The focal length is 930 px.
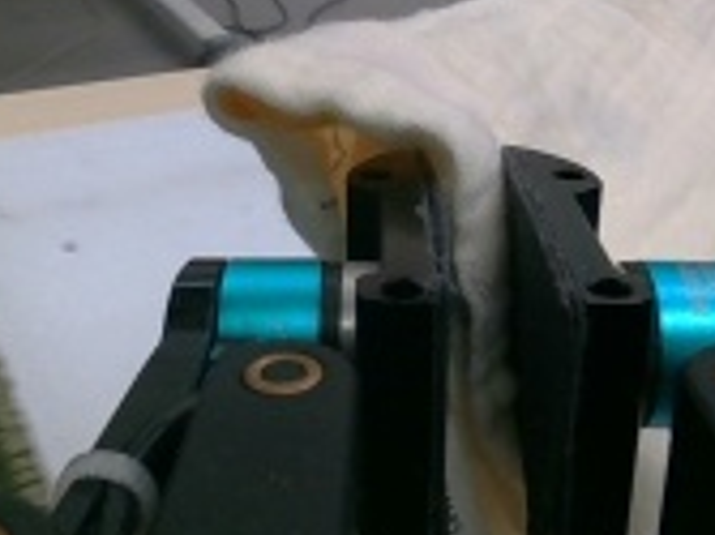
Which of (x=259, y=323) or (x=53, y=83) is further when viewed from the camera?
(x=53, y=83)

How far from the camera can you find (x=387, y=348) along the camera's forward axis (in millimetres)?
84

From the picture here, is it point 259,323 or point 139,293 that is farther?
point 139,293

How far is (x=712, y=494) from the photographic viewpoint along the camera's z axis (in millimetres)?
67

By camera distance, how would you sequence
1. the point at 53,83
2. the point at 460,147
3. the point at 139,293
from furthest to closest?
1. the point at 53,83
2. the point at 139,293
3. the point at 460,147

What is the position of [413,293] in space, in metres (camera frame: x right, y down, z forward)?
(0.005, 0.002, 0.085)

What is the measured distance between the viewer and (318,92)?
0.110 meters

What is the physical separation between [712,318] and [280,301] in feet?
0.128

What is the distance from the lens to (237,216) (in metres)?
0.431

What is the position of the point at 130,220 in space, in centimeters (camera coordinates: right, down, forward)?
(-10.1, -2.2, 41.6)

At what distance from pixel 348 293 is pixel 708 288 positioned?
0.033 metres

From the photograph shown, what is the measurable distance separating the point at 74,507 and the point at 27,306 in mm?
322

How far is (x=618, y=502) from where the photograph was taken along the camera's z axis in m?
0.086

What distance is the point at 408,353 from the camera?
84 mm

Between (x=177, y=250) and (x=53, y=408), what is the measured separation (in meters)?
0.098

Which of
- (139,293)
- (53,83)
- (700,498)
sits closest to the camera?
(700,498)

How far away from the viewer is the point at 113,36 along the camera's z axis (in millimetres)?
1950

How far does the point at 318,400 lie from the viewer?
0.070 meters

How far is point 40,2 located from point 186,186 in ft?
5.875

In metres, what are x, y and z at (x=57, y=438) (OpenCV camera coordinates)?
(-0.100, 0.057, 0.320)

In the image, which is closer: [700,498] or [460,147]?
[700,498]

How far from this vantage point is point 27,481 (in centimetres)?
16.9
